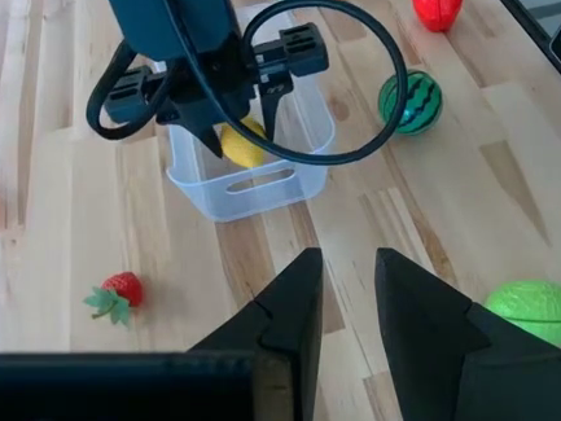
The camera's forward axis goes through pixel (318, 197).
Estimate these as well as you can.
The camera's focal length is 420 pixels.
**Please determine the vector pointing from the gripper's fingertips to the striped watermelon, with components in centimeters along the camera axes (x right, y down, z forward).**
(8.9, -10.2, 28.7)

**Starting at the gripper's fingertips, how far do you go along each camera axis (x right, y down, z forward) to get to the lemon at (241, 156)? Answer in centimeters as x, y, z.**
(-7.1, -5.2, 22.6)

